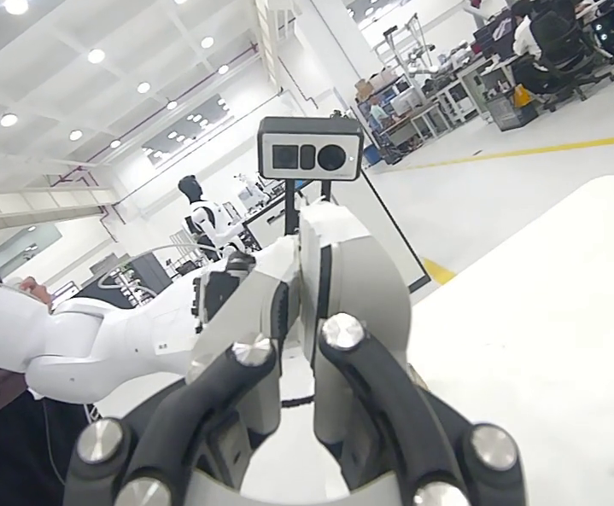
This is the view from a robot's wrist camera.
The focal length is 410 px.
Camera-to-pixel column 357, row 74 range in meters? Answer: ~5.52 m
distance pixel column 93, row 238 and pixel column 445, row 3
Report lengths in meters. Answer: ~7.37 m
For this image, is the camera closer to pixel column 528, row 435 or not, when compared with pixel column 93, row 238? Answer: yep
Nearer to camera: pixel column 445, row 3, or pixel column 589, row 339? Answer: pixel column 589, row 339
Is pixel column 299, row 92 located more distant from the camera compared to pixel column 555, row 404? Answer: yep
